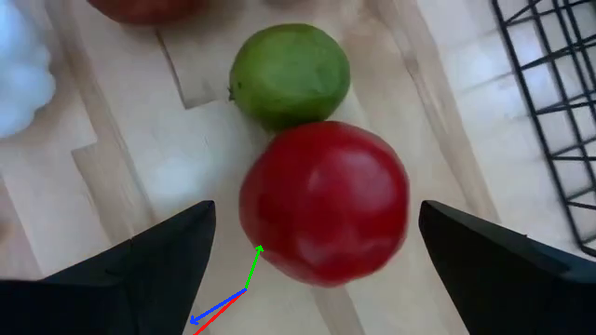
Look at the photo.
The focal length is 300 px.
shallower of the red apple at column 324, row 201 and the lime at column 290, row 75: the red apple
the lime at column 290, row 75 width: 4.6 centimeters
